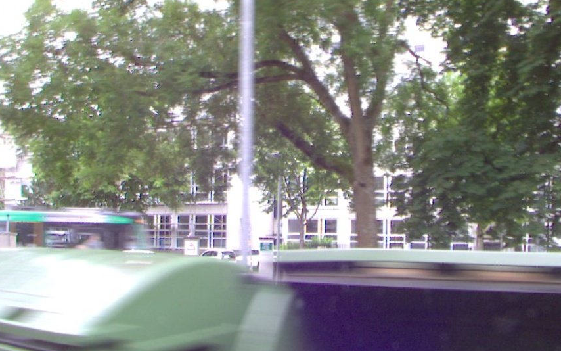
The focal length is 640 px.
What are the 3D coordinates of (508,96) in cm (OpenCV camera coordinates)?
(550, -181, 1587)

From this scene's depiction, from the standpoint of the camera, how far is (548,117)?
1451 centimetres

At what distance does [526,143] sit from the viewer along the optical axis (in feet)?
51.8

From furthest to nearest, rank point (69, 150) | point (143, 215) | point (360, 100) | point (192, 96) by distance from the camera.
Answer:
1. point (143, 215)
2. point (69, 150)
3. point (360, 100)
4. point (192, 96)

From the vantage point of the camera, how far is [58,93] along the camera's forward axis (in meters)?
8.93

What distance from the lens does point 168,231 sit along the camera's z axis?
63318mm

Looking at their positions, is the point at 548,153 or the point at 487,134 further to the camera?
the point at 487,134

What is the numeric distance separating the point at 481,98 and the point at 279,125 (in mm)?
5269

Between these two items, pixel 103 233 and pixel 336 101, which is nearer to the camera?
pixel 336 101

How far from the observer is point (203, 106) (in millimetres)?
14717

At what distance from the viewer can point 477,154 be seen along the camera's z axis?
15902 millimetres

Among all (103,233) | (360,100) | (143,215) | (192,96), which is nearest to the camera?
(192,96)

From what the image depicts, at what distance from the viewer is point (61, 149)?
13.8 m

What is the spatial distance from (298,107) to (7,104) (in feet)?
21.7

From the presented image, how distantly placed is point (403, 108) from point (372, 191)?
751 cm

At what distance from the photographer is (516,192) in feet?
49.9

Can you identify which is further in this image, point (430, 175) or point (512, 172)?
point (430, 175)

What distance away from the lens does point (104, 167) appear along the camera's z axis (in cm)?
1485

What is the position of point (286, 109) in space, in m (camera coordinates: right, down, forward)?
(0.15, -1.39, 14.61)

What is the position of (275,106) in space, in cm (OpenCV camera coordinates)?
(-11, -158, 1586)

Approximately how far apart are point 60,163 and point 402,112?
421 inches

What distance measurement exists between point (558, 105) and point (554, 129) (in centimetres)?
170

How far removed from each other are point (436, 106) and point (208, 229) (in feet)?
119
